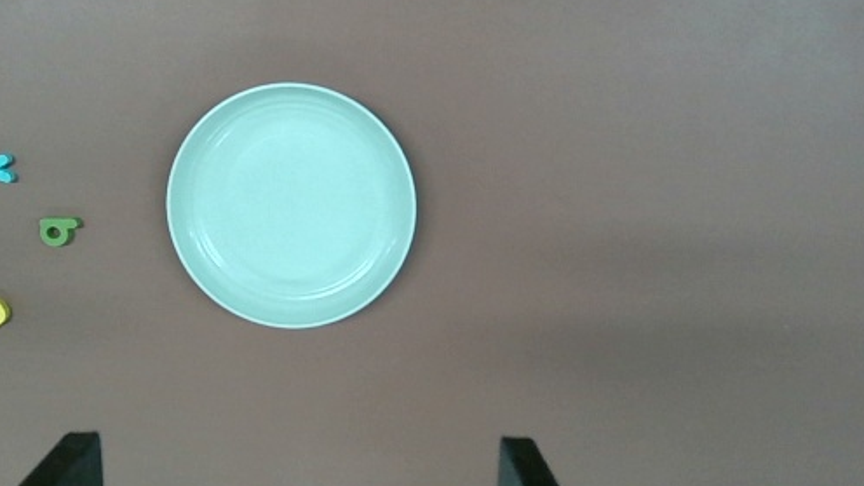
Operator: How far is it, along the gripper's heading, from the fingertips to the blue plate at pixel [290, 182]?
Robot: Moving straight along its axis, the tool tip reaches the level of the blue plate after 0.393 m.
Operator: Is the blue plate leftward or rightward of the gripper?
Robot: To line up with the blue plate, the gripper must shift left.
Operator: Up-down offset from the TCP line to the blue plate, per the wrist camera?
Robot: Seen from the wrist camera, the blue plate sits off the gripper axis vertically, at 0.035 m up.
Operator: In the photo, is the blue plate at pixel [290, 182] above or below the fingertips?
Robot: The blue plate at pixel [290, 182] appears above the fingertips in the photo.
